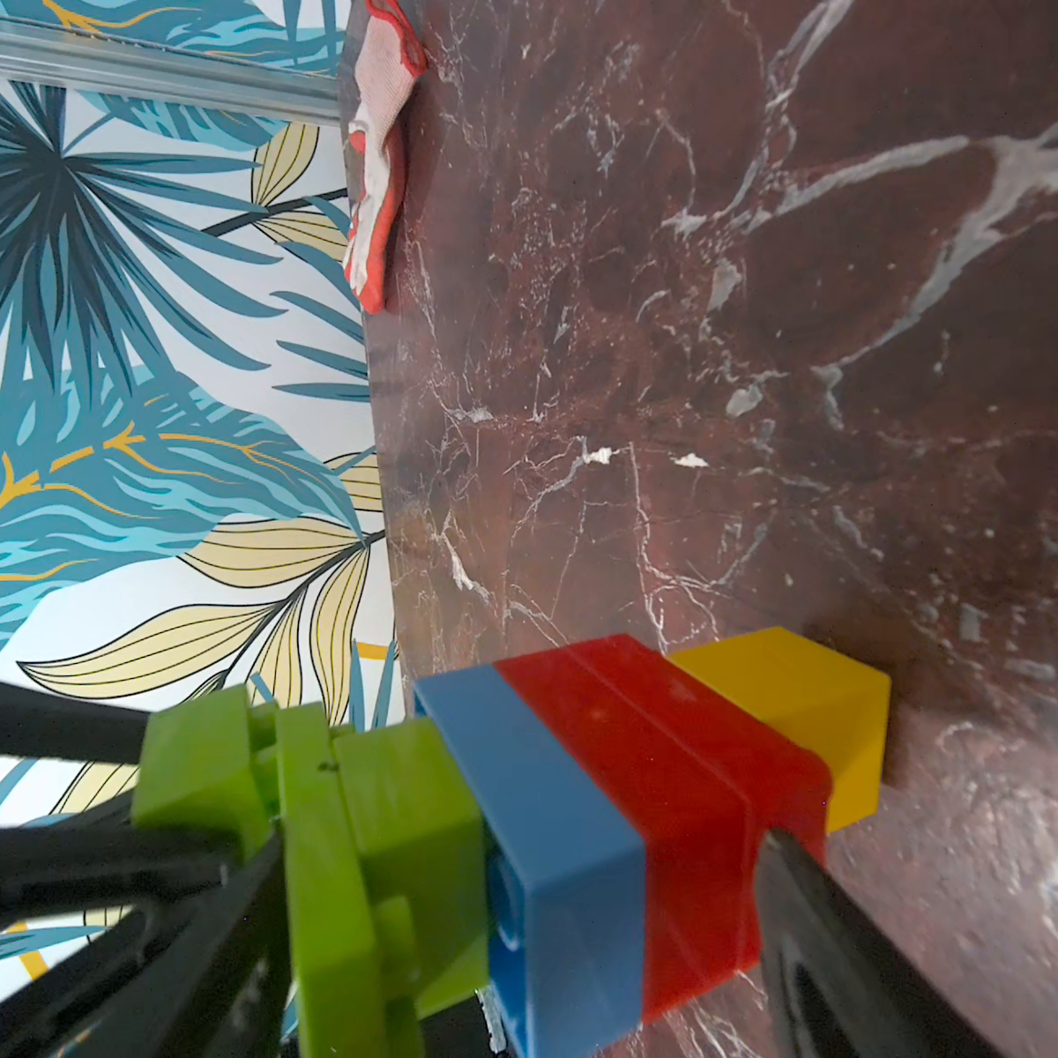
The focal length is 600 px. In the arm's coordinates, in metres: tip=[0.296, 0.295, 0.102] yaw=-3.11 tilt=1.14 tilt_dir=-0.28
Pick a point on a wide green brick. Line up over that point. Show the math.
Wide green brick: at (326, 878)
Spot straight below the gripper: (529, 859)
Error right in the picture ≈ -0.002 m
Error up in the picture ≈ 0.006 m (as if seen from straight overhead; perspective puts the point's pixel below the landing spot)
Picture right, in the arm's axes = (cos(yaw), sin(yaw)) = (cos(-3.11), sin(-3.11)) = (-1.000, -0.032)
Picture up, in the arm's axes = (-sin(yaw), cos(yaw)) = (0.032, -1.000)
Move = error right × picture right + error up × picture up = -0.002 × (-1.000, -0.032) + 0.006 × (0.032, -1.000) = (0.002, -0.006) m
Goal = tip + move = (0.296, 0.295) + (0.002, -0.006) = (0.298, 0.289) m
Length of the move = √(0.002² + (-0.006)²) = 0.006 m
Lined up before the move (within 0.02 m)? 0.006 < 0.02, so yes
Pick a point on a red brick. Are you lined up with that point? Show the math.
Red brick: at (694, 823)
Spot straight below the gripper: (529, 859)
Error right in the picture ≈ 0.012 m
Error up in the picture ≈ 0.007 m
Picture right, in the arm's axes = (cos(yaw), sin(yaw)) = (cos(-3.11), sin(-3.11)) = (-1.000, -0.032)
Picture up, in the arm's axes = (-sin(yaw), cos(yaw)) = (0.032, -1.000)
Move = error right × picture right + error up × picture up = 0.012 × (-1.000, -0.032) + 0.007 × (0.032, -1.000) = (-0.012, -0.007) m
Goal = tip + move = (0.296, 0.295) + (-0.012, -0.007) = (0.284, 0.288) m
Length of the move = √((-0.012)² + (-0.007)²) = 0.014 m
Lined up (within 0.02 m)? 0.014 < 0.02, so yes
